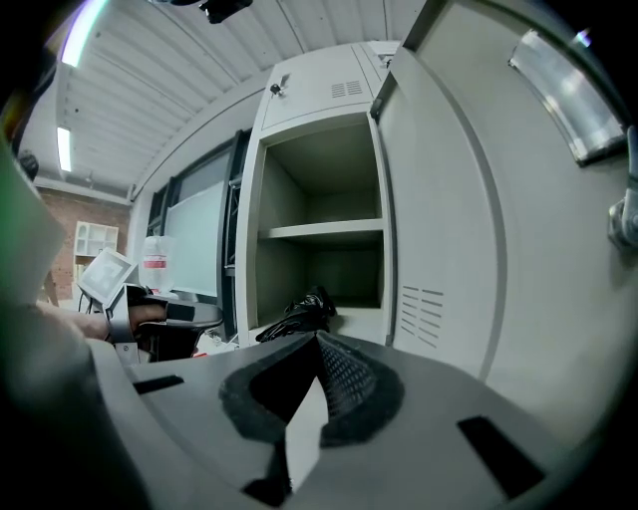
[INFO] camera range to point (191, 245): 147.7 cm
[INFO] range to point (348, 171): 43.1 cm
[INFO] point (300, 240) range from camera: 37.0 cm
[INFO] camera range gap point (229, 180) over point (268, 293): 98.0 cm
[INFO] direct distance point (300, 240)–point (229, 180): 147.3 cm
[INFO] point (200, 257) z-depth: 138.4 cm
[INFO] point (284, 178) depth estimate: 42.2 cm
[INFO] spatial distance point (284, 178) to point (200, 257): 154.0 cm
